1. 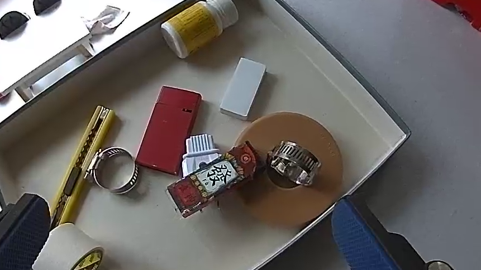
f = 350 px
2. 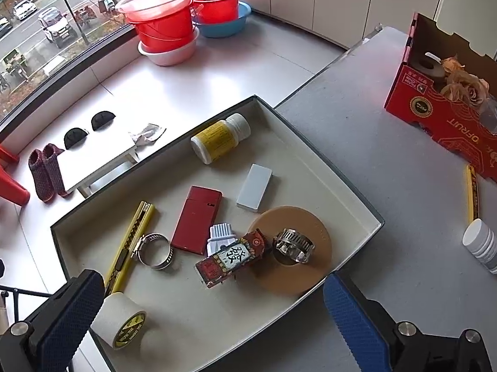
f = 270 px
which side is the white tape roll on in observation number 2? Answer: left
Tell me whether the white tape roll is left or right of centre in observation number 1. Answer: left
